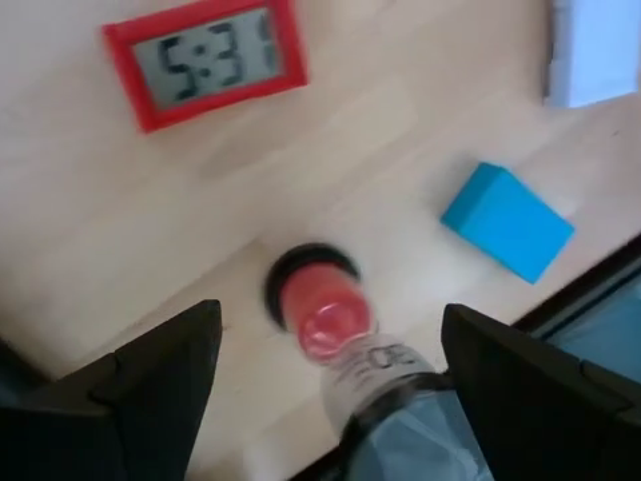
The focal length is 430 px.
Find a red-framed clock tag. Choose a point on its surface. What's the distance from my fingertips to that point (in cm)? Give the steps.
Where the fingertips would meet: at (329, 320), depth ≈ 11.0 cm
Red-framed clock tag: at (207, 60), depth ≈ 14.6 cm
Ahead = object depth - fingertip depth = 14.6 - 11.0 = 3.6 cm
Right of the fingertips ≈ -3.8 cm
Down from the fingertips ≈ -8.2 cm
Total distance = √(ahead² + right² + down²) = √(3.6² + (-3.8)² + (-8.2)²) = 9.7 cm
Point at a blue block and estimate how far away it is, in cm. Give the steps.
Pixel: (505, 222)
Opposite edges: (486, 253), (532, 191)
Size in the image = √((532 - 486)² + (253 - 191)²) = 77 px
Actual size ≈ 3.5 cm
Depth = focal length · actual size / size in the image = 430 · 3.5 / 77 = 19.5 cm
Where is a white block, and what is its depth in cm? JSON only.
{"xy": [593, 48], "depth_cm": 17.9}
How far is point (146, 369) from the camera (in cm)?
6.9
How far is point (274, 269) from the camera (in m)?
0.20
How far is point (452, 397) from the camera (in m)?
0.11
